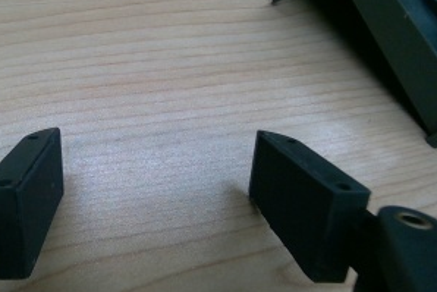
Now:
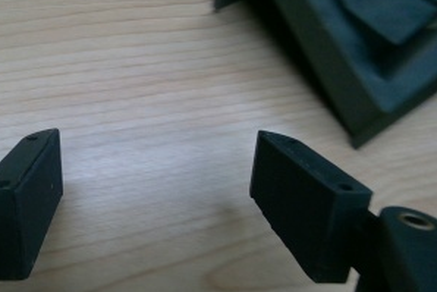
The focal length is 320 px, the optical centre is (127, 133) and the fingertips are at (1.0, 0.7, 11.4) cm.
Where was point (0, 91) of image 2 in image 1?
[60, 78]
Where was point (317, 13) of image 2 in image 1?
[399, 1]
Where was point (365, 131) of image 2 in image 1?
out of view
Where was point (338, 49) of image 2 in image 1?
[421, 38]
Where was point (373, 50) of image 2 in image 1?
out of view
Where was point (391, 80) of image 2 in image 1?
out of view
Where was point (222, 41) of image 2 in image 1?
[282, 34]
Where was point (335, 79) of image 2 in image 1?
[411, 72]
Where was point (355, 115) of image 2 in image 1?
[432, 110]
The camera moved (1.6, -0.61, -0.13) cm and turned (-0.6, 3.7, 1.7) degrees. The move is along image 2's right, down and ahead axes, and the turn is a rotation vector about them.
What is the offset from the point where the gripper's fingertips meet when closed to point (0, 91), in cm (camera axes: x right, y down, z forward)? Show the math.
Same point in image 1: (60, 78)
Lens distortion: small
Corrected for the turn = (60, 78) rotated by (0.6, -3.7, -1.7) degrees = (36, 76)
Disparity in x = 36 − 0 = 36 px
Pixels from centre = 36 − 127 = -91 px
Depth = (focal length × move right − pixels from centre × move ahead) ÷ disparity = (320 × 1.6 − (-91) × (-0.13)) ÷ 36 = (512 − 11.83) ÷ 36 = 500.17 ÷ 36 = 13.9 cm
Right of the camera = (x − centre x) × depth ÷ focal length = (0 − 127) × 13.9 ÷ 320 = -5.5 cm
Down from the camera = (y − centre y) × depth ÷ focal length = (91 − 133) × 13.9 ÷ 320 = -1.8 cm
Offset = (right, down, depth) − fingertips = (-5.5, -1.8, 13.9) − (1.0, 0.7, 11.4) = (-6.5, -2.5, 2.5) cm
Between the fingers? no
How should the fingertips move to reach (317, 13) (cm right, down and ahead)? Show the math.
Same point in image 1: (399, 1)
Lens distortion: small
Corrected for the turn = (399, 1) rotated by (0.6, -3.7, -1.7) degrees = (362, -4)
Disparity in x = 362 − 317 = 45 px
Pixels from centre = 362 − 127 = 235 px
Depth = (focal length × move right − pixels from centre × move ahead) ÷ disparity = (320 × 1.6 − 235 × (-0.13)) ÷ 45 = (512 − (-30.55)) ÷ 45 = 542.55 ÷ 45 = 12.1 cm
Right of the camera = (x − centre x) × depth ÷ focal length = (317 − 127) × 12.1 ÷ 320 = 7.2 cm
Down from the camera = (y − centre y) × depth ÷ focal length = (13 − 133) × 12.1 ÷ 320 = -4.5 cm
Offset = (right, down, depth) − fingertips = (7.2, -4.5, 12.1) − (1.0, 0.7, 11.4) = (6.2, -5.2, 0.7) cm
Between the fingers? no
